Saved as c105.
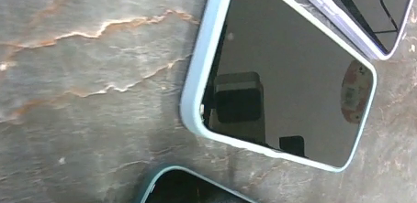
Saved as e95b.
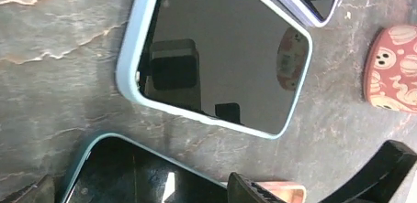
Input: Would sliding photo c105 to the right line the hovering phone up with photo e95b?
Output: No
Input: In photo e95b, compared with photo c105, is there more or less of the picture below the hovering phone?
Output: More
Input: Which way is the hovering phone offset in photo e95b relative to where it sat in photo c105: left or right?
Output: Left
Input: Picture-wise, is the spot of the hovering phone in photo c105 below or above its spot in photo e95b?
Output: Below
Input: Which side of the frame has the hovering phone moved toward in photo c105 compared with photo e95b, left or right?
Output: Right
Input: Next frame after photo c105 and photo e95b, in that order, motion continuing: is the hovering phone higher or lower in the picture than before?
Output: Higher
